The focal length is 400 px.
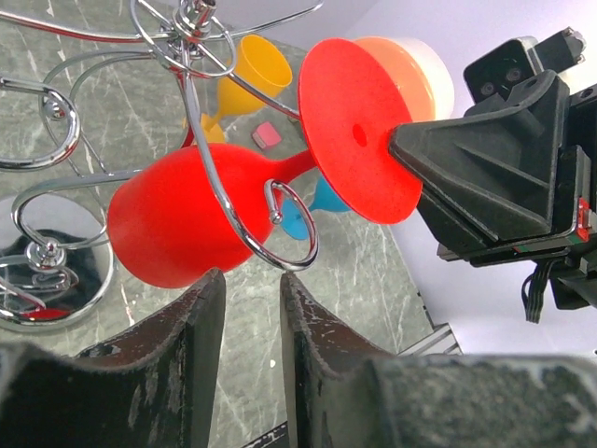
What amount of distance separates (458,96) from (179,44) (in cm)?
76.1

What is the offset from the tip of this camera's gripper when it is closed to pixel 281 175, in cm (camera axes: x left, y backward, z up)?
(-0.9, -5.1, 4.2)

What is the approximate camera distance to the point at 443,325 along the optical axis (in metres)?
0.886

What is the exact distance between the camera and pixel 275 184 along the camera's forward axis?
20.2 cm

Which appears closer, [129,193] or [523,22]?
[129,193]

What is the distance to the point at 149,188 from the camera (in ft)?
0.701

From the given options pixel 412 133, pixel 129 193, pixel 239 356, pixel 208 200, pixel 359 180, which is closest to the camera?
pixel 359 180

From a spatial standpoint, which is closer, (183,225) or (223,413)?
(183,225)

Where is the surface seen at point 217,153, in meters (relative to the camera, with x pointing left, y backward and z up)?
(0.042, -0.206, 0.036)

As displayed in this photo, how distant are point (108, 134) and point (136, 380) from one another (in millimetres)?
529

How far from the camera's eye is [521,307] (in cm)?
79.0

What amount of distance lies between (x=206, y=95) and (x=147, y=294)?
14.32 inches

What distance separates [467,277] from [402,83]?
42.6 cm

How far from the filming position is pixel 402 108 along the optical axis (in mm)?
183

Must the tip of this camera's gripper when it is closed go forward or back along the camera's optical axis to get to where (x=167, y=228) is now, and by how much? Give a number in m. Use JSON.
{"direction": "forward", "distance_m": 0.059}

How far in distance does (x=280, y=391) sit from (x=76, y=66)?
20.13 inches

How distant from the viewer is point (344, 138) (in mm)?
152

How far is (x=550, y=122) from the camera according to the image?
21.0 centimetres

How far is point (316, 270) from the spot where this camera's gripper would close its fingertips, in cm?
52.9

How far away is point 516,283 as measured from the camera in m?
0.792

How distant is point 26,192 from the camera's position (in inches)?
11.39

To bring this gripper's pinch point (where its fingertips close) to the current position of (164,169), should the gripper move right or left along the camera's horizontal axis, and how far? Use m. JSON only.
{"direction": "left", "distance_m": 0.055}

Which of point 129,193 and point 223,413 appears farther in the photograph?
point 223,413

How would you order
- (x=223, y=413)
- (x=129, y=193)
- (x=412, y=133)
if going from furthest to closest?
(x=223, y=413)
(x=129, y=193)
(x=412, y=133)

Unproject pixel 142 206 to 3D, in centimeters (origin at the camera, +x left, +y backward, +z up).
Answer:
(8.6, -21.6, 0.9)

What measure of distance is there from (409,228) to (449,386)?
36.22 inches

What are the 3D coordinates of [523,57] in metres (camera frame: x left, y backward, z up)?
(-0.139, -0.259, 0.103)
